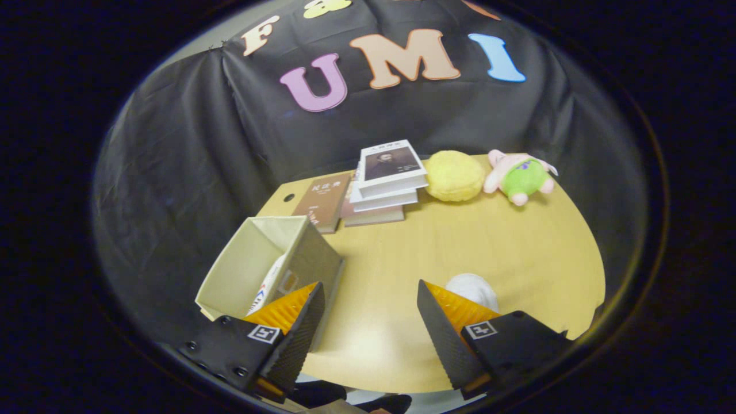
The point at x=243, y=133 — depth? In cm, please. I'd say 74.5 cm.
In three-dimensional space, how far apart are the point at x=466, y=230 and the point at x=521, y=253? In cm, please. roughly 14.8 cm
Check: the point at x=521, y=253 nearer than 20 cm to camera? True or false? False
